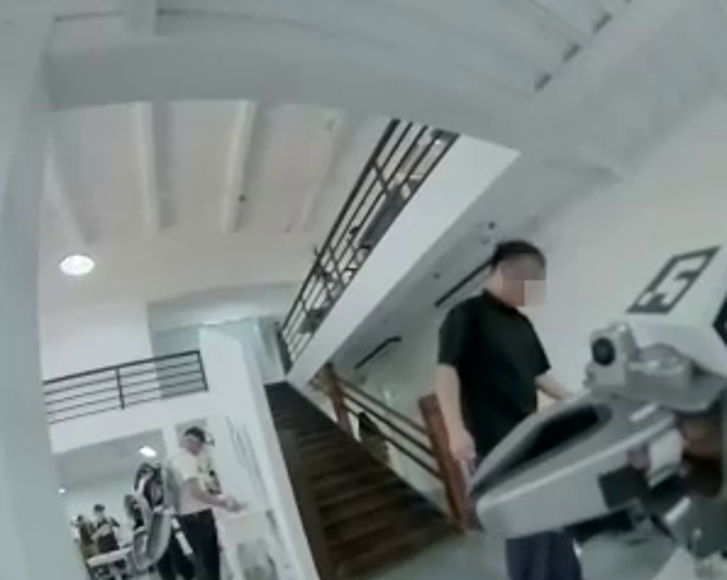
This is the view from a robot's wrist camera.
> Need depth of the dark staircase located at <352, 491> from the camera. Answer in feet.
11.0 ft
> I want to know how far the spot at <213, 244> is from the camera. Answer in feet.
24.6 ft
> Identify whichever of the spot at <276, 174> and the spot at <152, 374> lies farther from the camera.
the spot at <276, 174>
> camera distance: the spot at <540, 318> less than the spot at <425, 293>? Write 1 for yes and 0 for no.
1
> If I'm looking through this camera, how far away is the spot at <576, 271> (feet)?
10.8 ft
